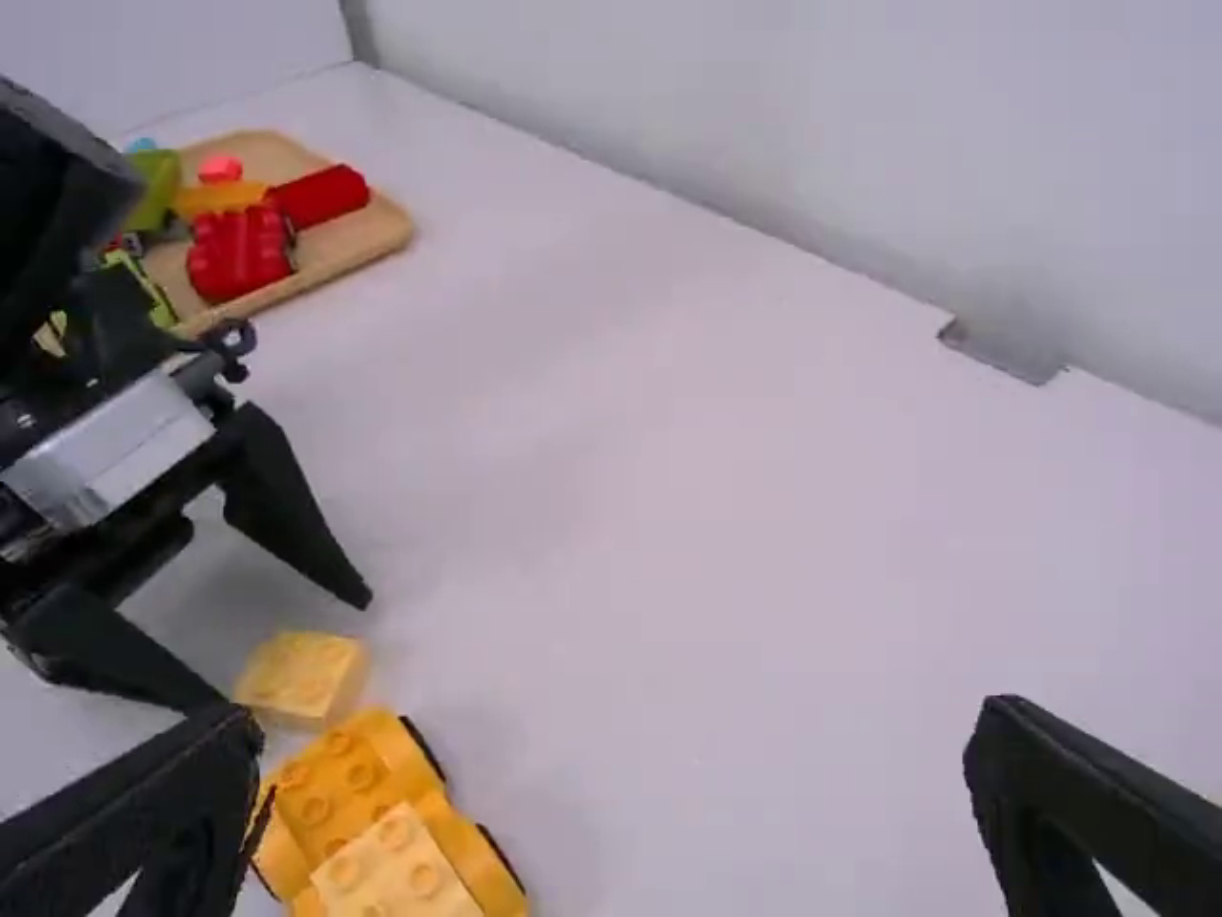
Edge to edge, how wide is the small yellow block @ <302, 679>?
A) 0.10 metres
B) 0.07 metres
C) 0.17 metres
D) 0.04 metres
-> D
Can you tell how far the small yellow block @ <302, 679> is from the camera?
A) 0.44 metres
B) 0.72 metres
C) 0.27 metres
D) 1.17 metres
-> C
